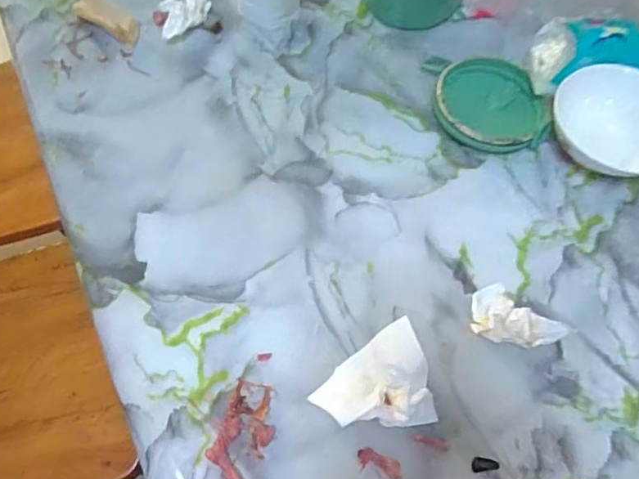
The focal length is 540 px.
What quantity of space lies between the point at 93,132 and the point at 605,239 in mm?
634

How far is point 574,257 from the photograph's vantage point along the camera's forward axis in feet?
2.19

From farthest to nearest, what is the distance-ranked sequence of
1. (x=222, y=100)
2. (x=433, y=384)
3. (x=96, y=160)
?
1. (x=222, y=100)
2. (x=96, y=160)
3. (x=433, y=384)

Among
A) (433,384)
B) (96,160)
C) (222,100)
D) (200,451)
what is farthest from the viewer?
(222,100)

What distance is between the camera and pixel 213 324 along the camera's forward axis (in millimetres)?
583

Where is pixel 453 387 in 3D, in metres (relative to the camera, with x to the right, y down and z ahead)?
(0.136, 0.153, 0.585)

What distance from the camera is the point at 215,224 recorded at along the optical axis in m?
0.64

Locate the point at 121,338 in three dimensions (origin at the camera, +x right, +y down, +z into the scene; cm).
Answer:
(-21.2, 10.6, 56.0)

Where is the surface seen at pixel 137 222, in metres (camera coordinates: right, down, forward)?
(-0.215, -0.020, 0.620)

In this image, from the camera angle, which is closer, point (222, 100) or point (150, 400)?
point (150, 400)

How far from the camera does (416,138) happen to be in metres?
0.72

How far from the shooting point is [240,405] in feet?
1.78

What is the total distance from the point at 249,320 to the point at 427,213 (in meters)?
0.25

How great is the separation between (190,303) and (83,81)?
13.99 inches

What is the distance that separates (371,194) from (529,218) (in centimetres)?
18.7

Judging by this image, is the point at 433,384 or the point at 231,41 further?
the point at 231,41

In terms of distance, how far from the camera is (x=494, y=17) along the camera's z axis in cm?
81.6

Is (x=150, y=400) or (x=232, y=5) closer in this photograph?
(x=150, y=400)

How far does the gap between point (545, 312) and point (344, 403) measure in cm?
25.1

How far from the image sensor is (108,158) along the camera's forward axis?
2.130ft

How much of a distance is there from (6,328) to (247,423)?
1.869 ft

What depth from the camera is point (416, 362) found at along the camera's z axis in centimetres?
54.6

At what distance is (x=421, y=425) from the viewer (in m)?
0.56
